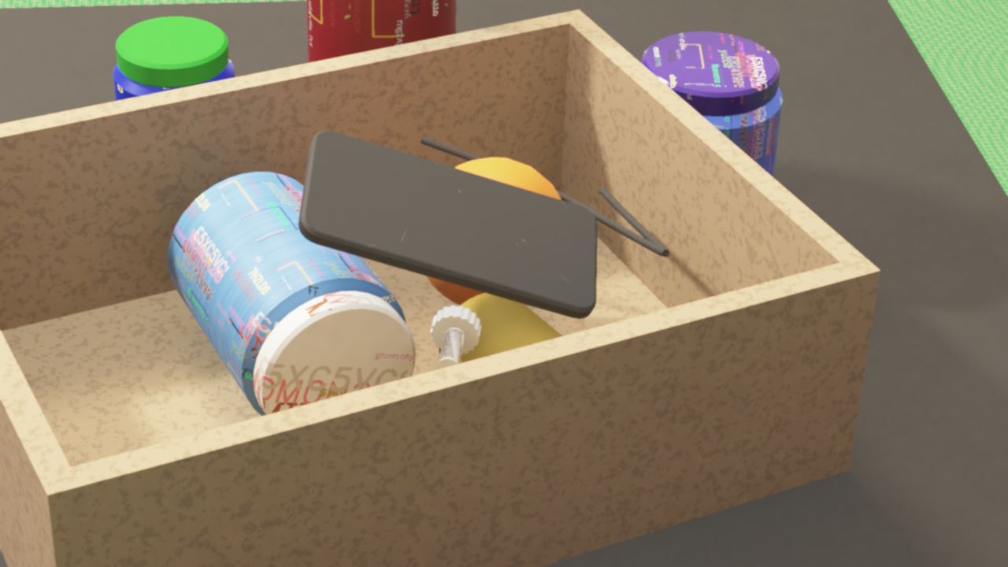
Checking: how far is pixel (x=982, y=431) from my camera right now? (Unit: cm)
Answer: 107.6 cm.
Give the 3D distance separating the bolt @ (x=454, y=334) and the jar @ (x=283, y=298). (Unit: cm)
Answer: 8.4 cm.
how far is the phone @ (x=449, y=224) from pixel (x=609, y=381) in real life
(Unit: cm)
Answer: 13.1 cm.
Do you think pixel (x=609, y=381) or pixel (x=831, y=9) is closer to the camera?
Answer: Pixel (x=609, y=381).
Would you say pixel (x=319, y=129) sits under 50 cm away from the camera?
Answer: No.
